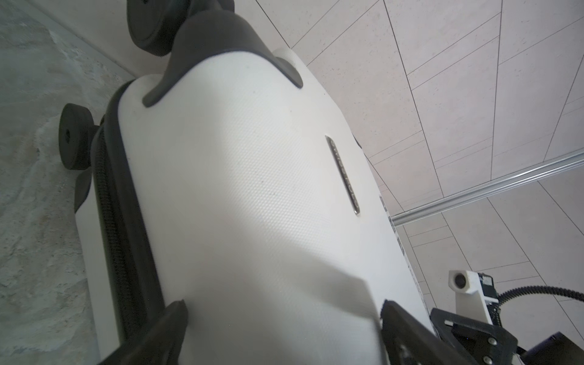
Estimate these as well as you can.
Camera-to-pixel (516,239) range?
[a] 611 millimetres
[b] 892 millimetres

a

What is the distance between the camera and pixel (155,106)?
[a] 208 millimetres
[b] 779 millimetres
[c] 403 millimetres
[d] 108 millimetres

d

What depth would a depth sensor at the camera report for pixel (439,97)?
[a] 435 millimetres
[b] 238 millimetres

a

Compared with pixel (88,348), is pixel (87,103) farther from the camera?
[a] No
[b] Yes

b

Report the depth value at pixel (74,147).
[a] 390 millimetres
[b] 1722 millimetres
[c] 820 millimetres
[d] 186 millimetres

d

